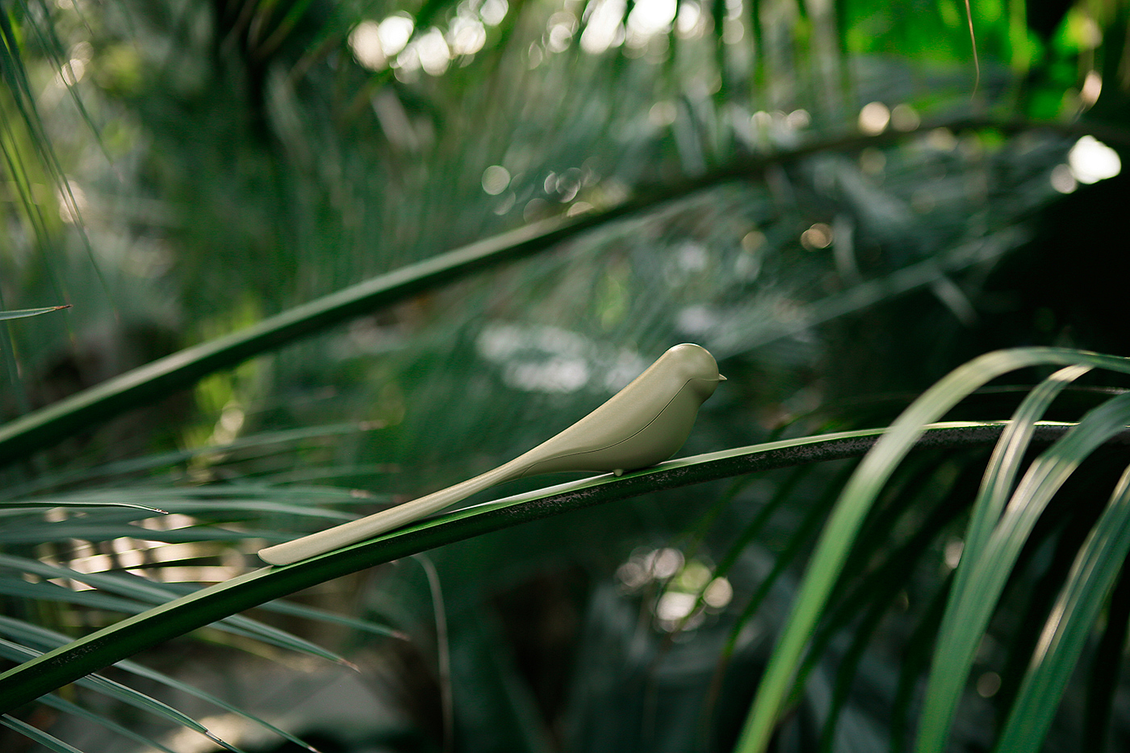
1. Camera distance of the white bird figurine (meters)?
The white bird figurine sits about 0.274 m away.
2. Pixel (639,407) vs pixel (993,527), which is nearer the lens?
Pixel (993,527) is closer.
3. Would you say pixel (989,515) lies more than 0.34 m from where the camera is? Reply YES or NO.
NO
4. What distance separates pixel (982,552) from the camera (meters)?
Somewhere near 0.193 m.
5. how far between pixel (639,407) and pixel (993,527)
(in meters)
It's about 0.117 m.
